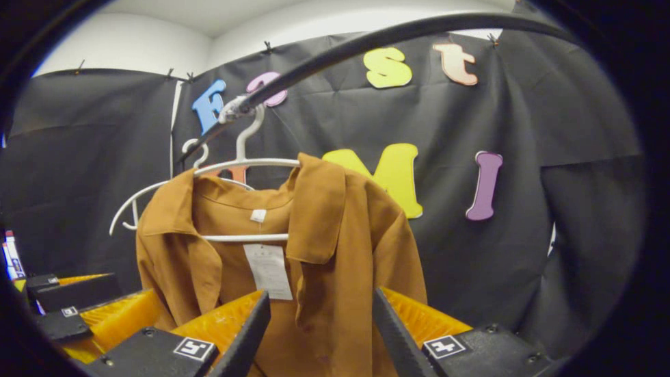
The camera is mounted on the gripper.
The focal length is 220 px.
Looking at this photo, what's the depth of the spot at pixel x=315, y=197? No need to be exact. Tell me briefly. 23 centimetres from the camera.
Depth order question: does the spot at pixel x=392, y=166 come after the spot at pixel x=233, y=50 going away from the camera? Return a boolean. False
Range to the spot at pixel x=271, y=283? No need to be exact. Tell me briefly. 24 centimetres or so.
How far apart, point to point, are the spot at pixel x=299, y=76 and the spot at pixel x=392, y=166? No need to be exact. Tell me briefly. ~65 centimetres
In this image, which is closer: the spot at pixel x=486, y=206 or the spot at pixel x=299, y=76? Tell me briefly. The nearer one is the spot at pixel x=299, y=76.
Measure how far the spot at pixel x=315, y=197 and the spot at pixel x=486, y=206 are from each other. No need to be exact. Tell me briefly. Roughly 80 centimetres in a straight line.
Say the depth of the spot at pixel x=396, y=73. No need to be exact. Tell me briefly. It's 81 centimetres away.
